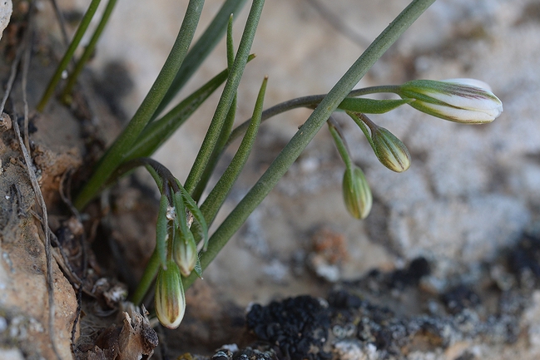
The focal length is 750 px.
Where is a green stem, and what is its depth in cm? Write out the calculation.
Location: (306, 103)
Edge pixels: (233, 130), (398, 86)
Span in the image = √((398 − 233)² + (130 − 86)²) = 171 px
Real span ≈ 2.1 cm
Distance from the camera = focal length × real span / span in the image = 750 × 2.1 / 171 = 9.2 cm
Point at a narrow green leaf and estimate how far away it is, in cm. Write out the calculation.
Location: (225, 127)
Edge pixels: (198, 200), (231, 14)
Span in the image = √((231 − 198)² + (200 − 14)²) = 189 px
Real span ≈ 2.5 cm
Distance from the camera = focal length × real span / span in the image = 750 × 2.5 / 189 = 9.9 cm
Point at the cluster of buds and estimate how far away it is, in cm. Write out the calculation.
Location: (392, 147)
Edge pixels: (344, 175), (483, 82)
Span in the image = √((483 − 344)² + (175 − 82)²) = 167 px
Real span ≈ 2.1 cm
Distance from the camera = focal length × real span / span in the image = 750 × 2.1 / 167 = 9.4 cm
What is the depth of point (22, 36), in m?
0.119
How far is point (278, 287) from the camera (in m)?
0.125
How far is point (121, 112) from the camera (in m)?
0.133
